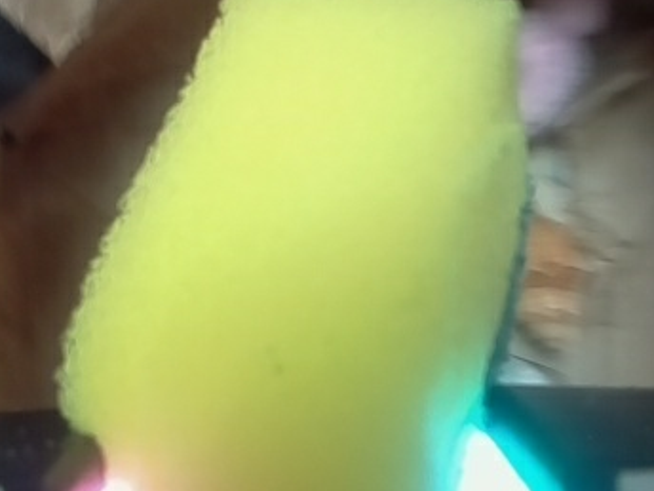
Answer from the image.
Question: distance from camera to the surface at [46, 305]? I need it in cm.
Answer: 23.2 centimeters

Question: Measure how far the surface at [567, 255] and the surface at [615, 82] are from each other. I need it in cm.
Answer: 6.2 centimeters

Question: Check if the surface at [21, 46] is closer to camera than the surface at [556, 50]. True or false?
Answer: true

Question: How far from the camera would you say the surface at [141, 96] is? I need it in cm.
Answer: 24.1 centimeters

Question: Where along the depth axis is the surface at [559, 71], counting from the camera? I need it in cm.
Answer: 21.4 centimeters

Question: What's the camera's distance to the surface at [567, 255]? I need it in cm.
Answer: 22.2 centimeters

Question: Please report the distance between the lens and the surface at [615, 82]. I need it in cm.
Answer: 21.9 centimeters

